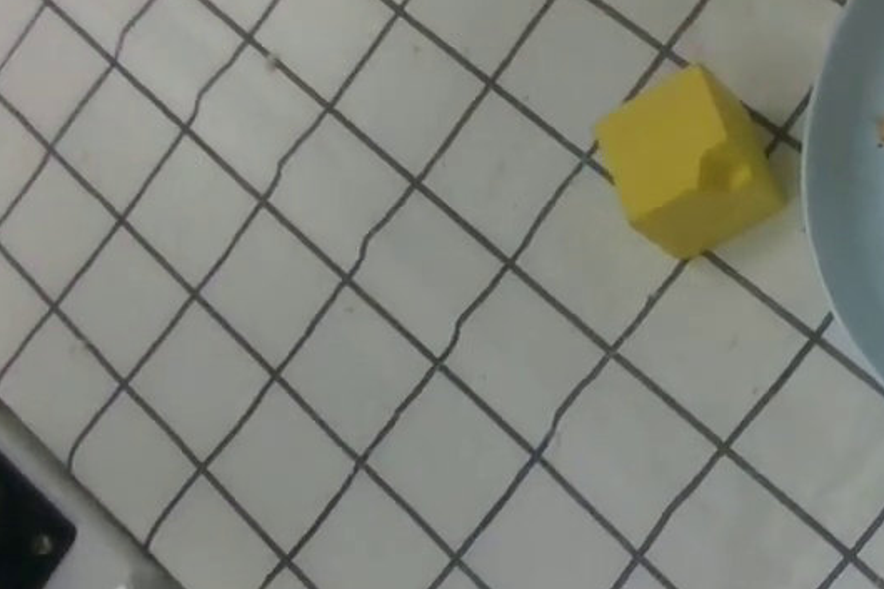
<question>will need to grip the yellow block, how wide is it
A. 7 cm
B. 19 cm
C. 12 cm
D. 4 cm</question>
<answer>D</answer>
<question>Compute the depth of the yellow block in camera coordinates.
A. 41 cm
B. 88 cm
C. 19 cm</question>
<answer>A</answer>
